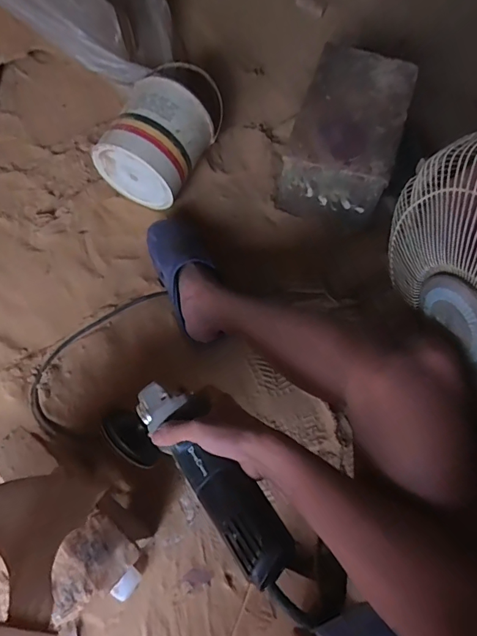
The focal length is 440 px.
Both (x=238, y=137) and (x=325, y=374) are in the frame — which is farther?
(x=238, y=137)

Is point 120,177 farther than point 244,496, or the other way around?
point 120,177

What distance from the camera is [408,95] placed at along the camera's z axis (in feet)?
2.717

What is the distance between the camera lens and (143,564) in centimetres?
67.2

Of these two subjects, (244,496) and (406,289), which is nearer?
(244,496)

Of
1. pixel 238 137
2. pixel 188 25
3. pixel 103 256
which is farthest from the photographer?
pixel 188 25

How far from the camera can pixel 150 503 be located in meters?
0.710

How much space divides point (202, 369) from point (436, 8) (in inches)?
43.21

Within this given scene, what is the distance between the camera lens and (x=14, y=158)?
0.975 metres

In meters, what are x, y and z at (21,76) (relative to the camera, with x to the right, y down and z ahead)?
(-0.508, -0.566, 1.035)

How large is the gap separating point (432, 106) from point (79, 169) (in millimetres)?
826

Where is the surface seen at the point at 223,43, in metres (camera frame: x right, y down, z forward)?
(-0.036, -0.659, 1.064)

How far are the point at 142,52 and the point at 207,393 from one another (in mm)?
866

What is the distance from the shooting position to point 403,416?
0.414m

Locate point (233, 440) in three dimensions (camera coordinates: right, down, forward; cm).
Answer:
(-0.5, 12.8, 46.3)

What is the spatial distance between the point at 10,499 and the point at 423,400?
1.448ft

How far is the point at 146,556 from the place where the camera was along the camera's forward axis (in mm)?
677

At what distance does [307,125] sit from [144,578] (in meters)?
0.791

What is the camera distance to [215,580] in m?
0.670

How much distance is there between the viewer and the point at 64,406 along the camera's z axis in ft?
2.533

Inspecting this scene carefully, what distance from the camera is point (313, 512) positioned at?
418 mm

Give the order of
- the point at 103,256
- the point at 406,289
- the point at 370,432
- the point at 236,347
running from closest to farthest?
1. the point at 370,432
2. the point at 406,289
3. the point at 236,347
4. the point at 103,256

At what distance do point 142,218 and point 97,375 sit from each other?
1.146 ft
